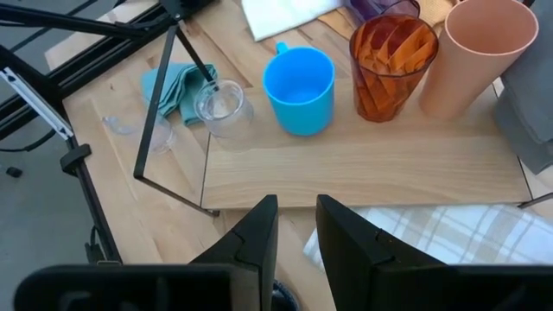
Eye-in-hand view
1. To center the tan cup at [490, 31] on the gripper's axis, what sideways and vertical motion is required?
right: 21.6 cm and up: 7.7 cm
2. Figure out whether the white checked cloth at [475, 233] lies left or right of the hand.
right
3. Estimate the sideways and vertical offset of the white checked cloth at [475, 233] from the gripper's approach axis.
right: 22.7 cm and down: 14.6 cm
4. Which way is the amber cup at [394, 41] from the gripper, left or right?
right
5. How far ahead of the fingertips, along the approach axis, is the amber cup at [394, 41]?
27.1 cm
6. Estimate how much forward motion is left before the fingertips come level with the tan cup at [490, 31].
22.6 cm
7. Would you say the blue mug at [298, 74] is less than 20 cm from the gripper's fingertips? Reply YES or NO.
NO
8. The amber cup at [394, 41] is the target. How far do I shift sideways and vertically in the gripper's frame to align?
right: 13.3 cm and up: 6.8 cm
